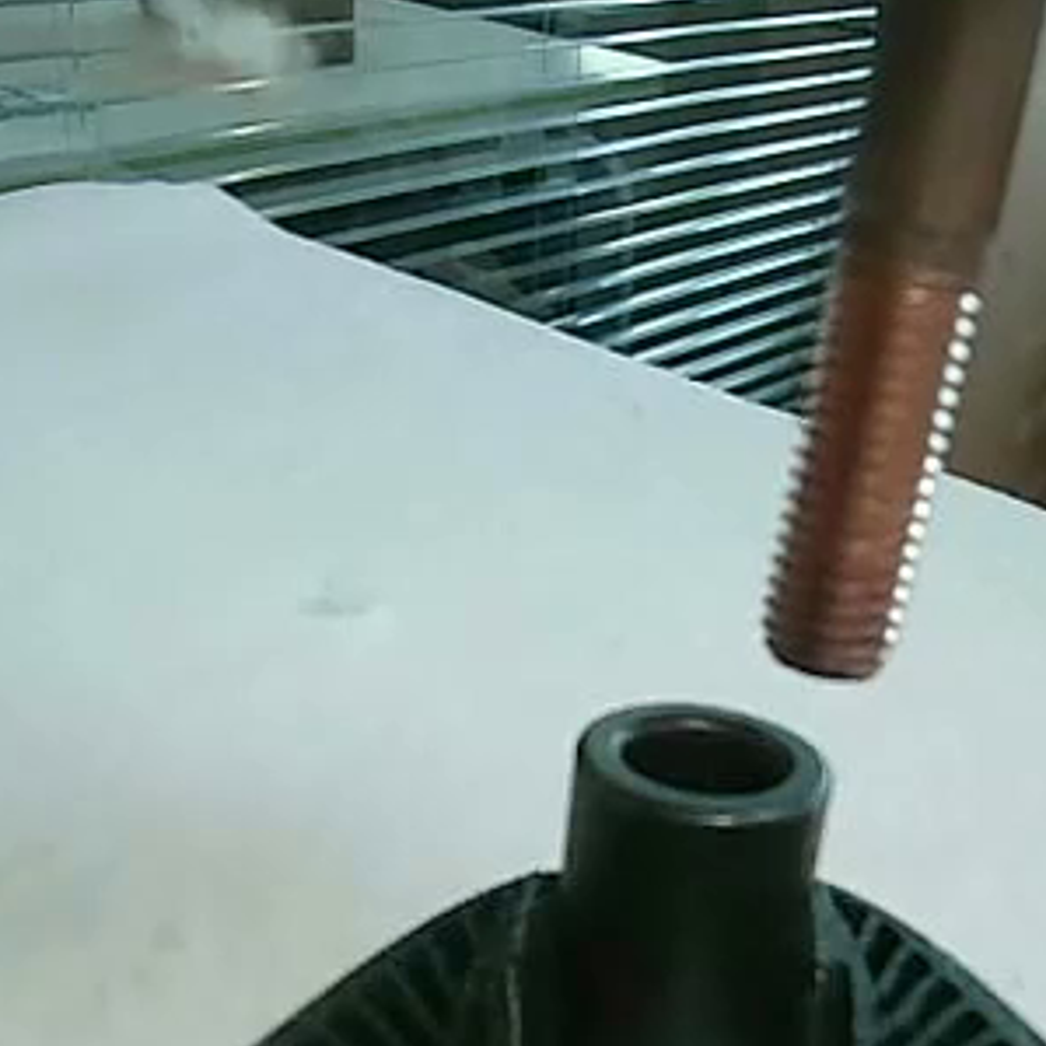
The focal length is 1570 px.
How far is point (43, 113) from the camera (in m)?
0.779
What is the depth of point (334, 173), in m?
0.872
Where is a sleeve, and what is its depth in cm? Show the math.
Position in the image: (690, 869)
Edge pixels: (525, 954), (811, 976)
Size in pixels = √((811 − 525)² + (976 − 954)²) = 287 px
Actual size ≈ 2.3 cm
Depth = focal length × actual size / size in pixels = 1570 × 2.3 / 287 = 12.6 cm
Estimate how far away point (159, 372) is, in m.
0.563
